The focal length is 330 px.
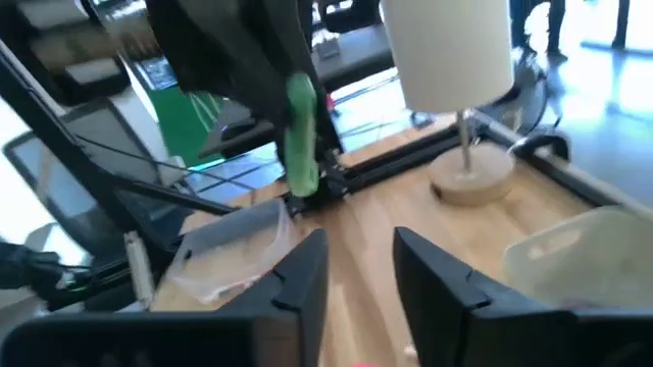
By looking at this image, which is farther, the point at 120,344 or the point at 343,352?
the point at 343,352

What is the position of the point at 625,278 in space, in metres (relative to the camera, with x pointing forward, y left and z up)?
(0.352, -0.315, -0.102)

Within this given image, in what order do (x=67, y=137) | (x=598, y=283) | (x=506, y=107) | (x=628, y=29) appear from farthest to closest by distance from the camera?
(x=628, y=29) > (x=506, y=107) > (x=67, y=137) > (x=598, y=283)

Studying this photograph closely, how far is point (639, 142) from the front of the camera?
1767mm

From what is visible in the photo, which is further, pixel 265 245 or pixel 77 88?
pixel 265 245

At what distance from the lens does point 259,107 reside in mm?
147

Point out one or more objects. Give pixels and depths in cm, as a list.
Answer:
- green marker (301, 133): 13.6 cm

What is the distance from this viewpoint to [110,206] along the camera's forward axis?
613mm

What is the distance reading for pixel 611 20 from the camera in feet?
8.759

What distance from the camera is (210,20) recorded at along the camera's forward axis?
137 mm

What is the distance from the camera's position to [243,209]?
26.12 inches

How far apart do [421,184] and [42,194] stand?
60.80 inches

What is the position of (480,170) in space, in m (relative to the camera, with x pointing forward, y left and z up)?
(0.545, -0.243, 0.023)

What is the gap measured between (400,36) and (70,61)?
36.4cm

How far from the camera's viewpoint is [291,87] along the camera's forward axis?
0.448ft

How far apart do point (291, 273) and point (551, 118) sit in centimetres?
248.1

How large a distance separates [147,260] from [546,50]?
3372 millimetres

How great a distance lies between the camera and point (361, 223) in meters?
0.596
